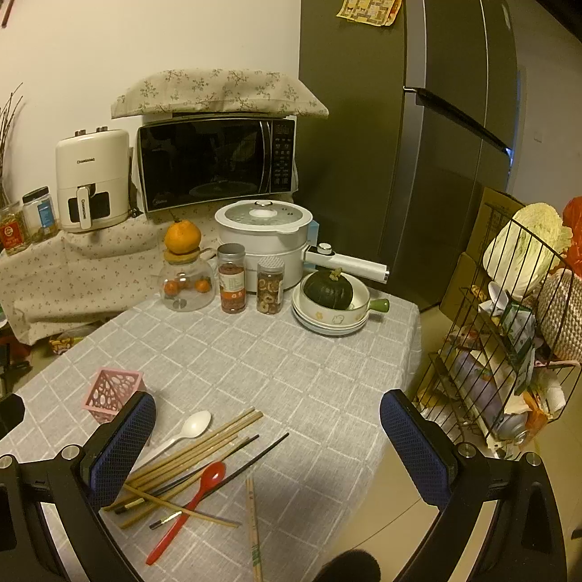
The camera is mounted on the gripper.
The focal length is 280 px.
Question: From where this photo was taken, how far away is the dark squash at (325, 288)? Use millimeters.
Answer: About 532 millimeters.

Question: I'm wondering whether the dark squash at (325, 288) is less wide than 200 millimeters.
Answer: Yes.

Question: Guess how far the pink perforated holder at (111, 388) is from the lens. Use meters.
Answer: About 0.371 meters.

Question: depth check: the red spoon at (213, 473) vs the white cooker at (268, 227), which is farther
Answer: The white cooker.

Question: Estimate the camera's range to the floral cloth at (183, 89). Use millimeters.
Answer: About 486 millimeters.

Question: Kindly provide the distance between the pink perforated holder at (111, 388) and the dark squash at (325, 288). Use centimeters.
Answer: About 42.6 centimeters.

